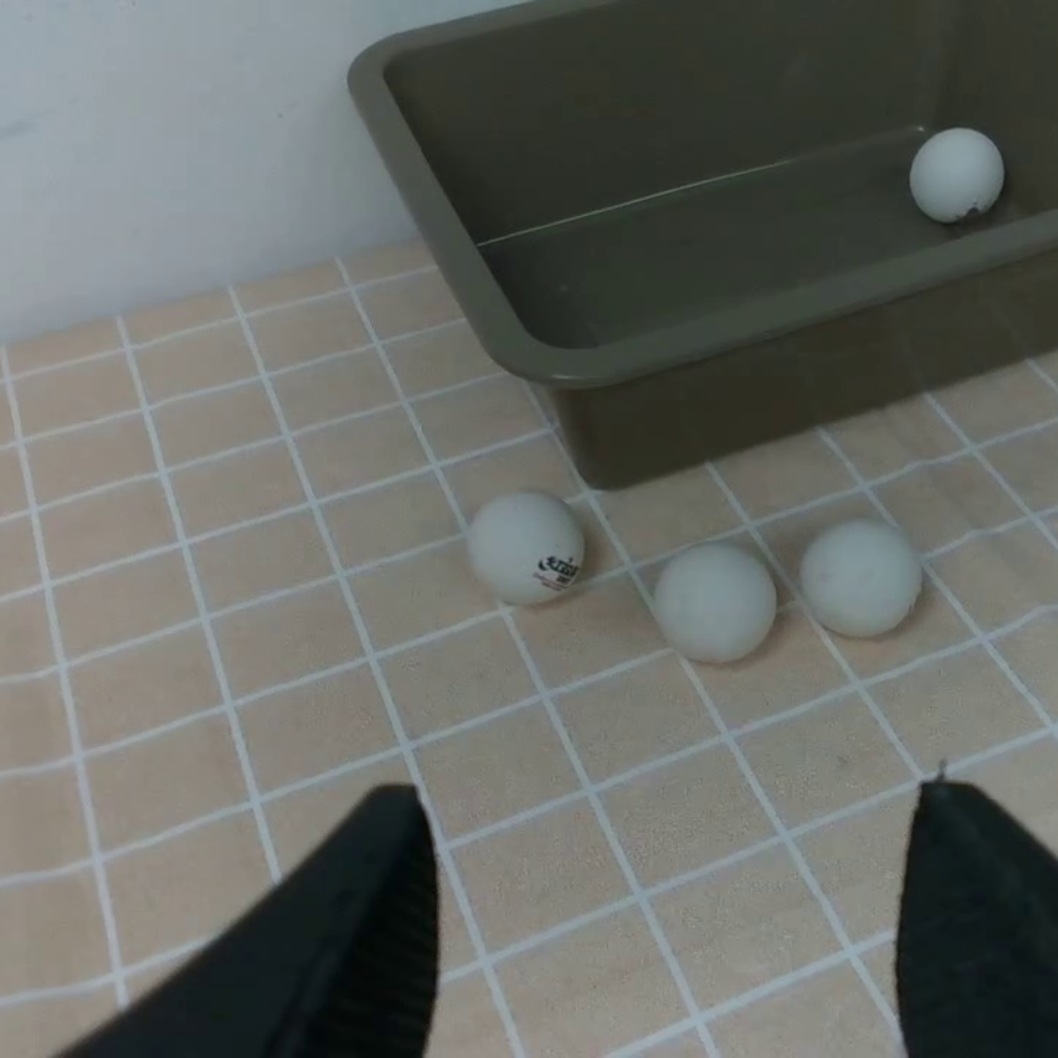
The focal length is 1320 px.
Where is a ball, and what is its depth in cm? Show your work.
Position in the image: (858, 575)
Endpoints: (835, 525), (887, 630)
Size in pixels = sqrt((887 - 835)**2 + (630 - 525)**2) = 117 px
Physical size ~ 3.8 cm
Distance = focal length * physical size / size in pixels = 1320 * 3.8 / 117 = 42.9 cm
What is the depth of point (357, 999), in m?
0.09
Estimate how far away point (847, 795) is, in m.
0.41
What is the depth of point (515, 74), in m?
0.56
